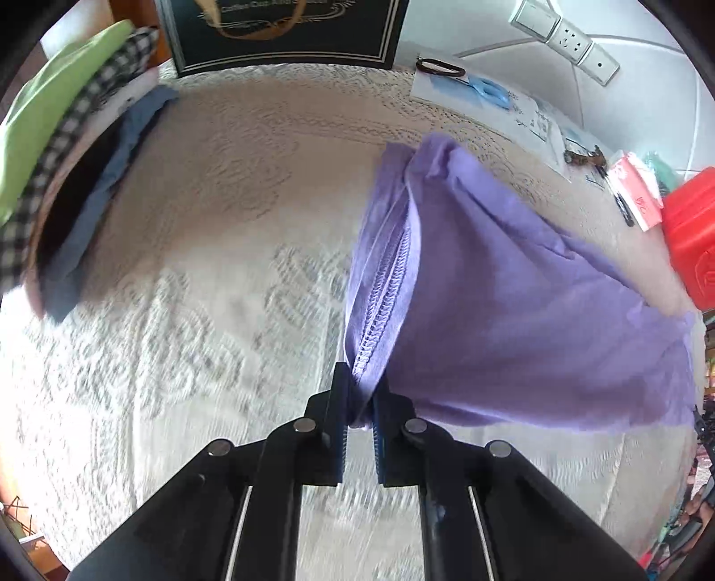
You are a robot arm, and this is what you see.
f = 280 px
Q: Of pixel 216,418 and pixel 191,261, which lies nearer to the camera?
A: Pixel 216,418.
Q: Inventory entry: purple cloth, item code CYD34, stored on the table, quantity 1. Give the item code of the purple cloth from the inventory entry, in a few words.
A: CYD34
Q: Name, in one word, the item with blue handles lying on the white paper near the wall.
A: Scissors
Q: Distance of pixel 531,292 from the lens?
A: 15.9 centimetres.
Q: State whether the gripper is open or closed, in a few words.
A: Nearly closed, pinching fabric
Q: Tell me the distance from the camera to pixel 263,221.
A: 17.0 centimetres.
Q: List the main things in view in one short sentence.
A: A purple cloth, a black gripper, a stack of folded fabrics, a dark box or bag, scissors, a red container and a wall socket panel are in view.
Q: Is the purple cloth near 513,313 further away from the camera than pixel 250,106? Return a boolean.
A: False
